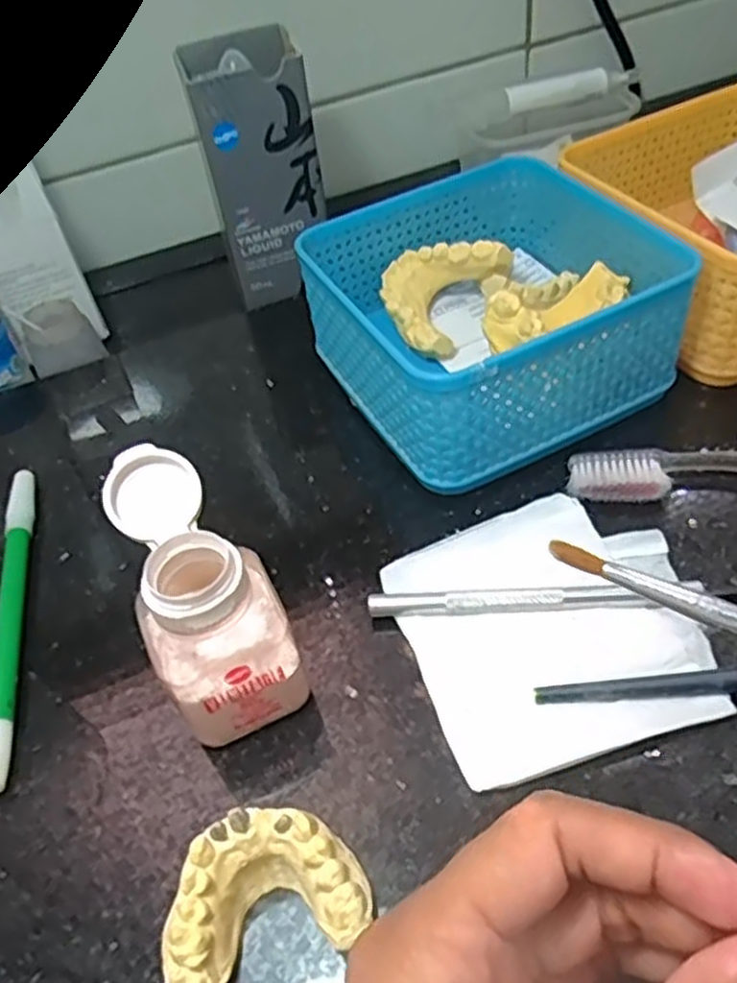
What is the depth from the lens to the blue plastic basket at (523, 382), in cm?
34.2
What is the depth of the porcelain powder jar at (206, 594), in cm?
24.6
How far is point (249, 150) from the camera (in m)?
0.375
